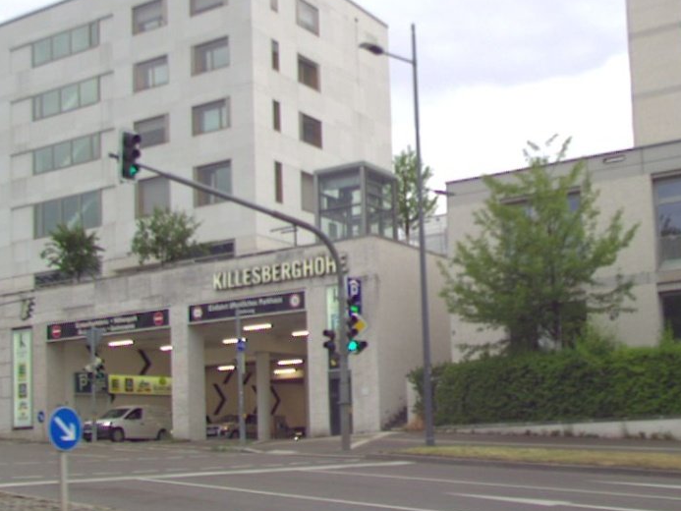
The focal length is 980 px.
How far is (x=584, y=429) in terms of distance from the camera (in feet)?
80.3

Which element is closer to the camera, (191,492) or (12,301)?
(191,492)

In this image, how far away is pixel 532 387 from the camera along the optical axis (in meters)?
26.3

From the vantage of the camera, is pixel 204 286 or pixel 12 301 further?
pixel 12 301

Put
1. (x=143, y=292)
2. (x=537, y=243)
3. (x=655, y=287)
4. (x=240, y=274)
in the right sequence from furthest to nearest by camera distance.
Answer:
1. (x=143, y=292)
2. (x=240, y=274)
3. (x=655, y=287)
4. (x=537, y=243)

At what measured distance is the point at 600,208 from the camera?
31368mm

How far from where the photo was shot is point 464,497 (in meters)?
12.4

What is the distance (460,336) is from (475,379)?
5.95m

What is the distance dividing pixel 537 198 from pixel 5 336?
29428 mm

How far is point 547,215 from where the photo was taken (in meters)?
26.5

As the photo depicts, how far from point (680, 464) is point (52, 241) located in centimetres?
4259

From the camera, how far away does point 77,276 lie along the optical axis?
46.0 m

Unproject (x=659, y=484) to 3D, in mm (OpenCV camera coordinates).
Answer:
(4795, 3334, 14185)

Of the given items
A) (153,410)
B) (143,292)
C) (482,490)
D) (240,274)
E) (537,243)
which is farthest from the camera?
(153,410)

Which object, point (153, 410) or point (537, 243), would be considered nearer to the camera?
point (537, 243)

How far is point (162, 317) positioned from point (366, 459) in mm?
22144

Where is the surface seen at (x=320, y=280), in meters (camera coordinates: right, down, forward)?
(-0.69, 0.95, 37.18)

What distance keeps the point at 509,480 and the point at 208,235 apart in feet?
110

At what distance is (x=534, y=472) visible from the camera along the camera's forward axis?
17.1 meters

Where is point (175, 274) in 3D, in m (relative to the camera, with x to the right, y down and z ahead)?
(-6.79, 0.81, 41.38)

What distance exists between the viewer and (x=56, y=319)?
45011 mm

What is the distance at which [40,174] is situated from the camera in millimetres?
55092

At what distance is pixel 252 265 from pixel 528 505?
94.0 feet
